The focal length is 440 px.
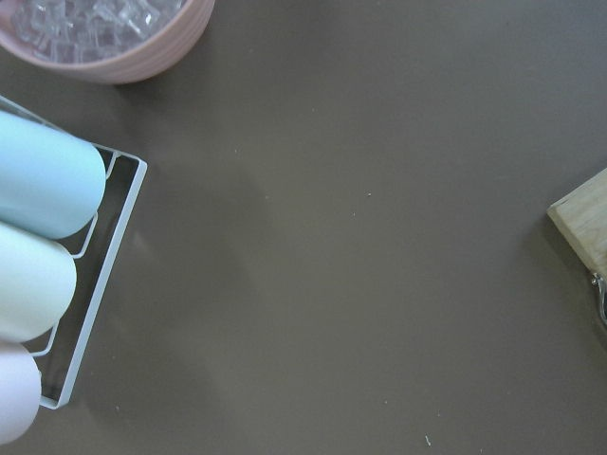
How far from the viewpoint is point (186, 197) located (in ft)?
1.316

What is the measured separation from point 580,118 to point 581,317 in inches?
6.65

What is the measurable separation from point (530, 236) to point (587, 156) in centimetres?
8.5

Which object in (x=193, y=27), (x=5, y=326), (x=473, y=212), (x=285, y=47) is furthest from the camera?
(x=285, y=47)

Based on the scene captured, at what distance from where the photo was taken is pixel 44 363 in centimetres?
39.2

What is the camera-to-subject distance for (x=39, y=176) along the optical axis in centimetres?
27.7

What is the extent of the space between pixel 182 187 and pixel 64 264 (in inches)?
4.93

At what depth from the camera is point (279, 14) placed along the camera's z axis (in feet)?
1.361

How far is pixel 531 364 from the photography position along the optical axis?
0.359 m

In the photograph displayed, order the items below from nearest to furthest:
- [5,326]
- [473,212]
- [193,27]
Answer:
[5,326]
[193,27]
[473,212]

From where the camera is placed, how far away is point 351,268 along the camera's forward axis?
14.98 inches

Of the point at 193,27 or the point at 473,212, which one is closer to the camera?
the point at 193,27

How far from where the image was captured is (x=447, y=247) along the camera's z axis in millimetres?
376

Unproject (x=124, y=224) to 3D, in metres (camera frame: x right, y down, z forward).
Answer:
(-0.163, -0.005, 0.400)

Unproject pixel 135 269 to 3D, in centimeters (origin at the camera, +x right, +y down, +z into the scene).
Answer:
(-15.2, 3.6, 39.7)

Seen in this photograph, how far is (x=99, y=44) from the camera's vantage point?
0.353 meters

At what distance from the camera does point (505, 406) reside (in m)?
0.356

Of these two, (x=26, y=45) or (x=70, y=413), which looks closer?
(x=26, y=45)

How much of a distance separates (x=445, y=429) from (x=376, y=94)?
0.958 feet

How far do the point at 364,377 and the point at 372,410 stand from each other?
1.07 inches

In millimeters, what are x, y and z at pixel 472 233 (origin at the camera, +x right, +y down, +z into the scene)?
(144, 3, 375)

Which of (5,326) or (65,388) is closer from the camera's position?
(5,326)

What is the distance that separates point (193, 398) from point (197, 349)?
0.136ft
